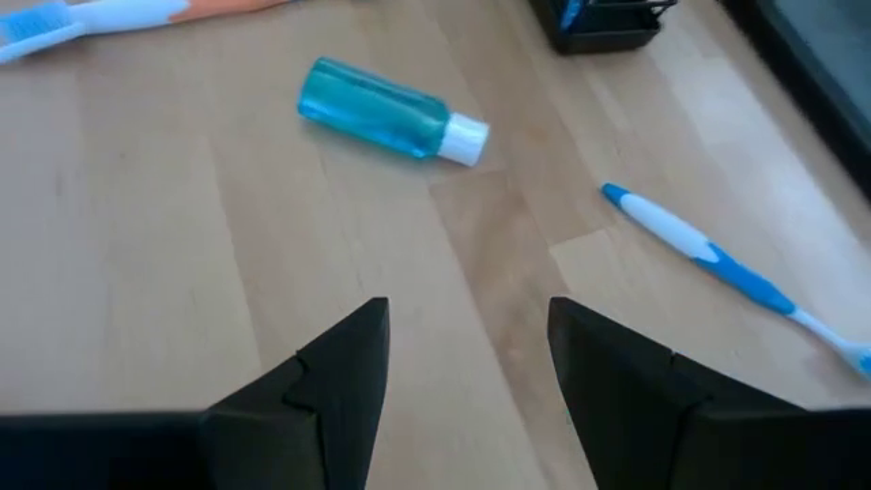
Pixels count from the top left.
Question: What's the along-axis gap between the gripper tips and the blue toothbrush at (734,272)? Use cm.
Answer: Still 11.6 centimeters.

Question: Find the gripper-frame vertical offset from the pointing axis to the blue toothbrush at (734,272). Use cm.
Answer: Go 4.2 centimeters down.

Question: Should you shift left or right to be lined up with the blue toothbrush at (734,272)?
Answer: Should be right.

